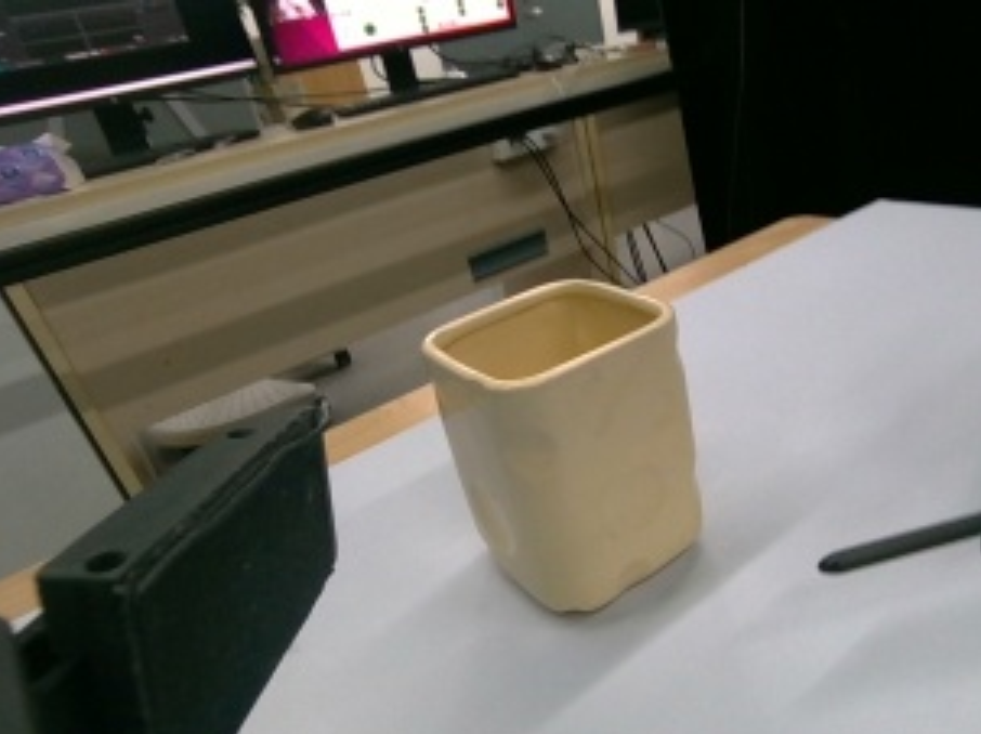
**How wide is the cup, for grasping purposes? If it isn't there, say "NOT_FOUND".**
9.3 centimeters

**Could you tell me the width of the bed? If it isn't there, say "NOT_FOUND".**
NOT_FOUND

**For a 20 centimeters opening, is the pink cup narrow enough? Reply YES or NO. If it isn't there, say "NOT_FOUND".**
NOT_FOUND

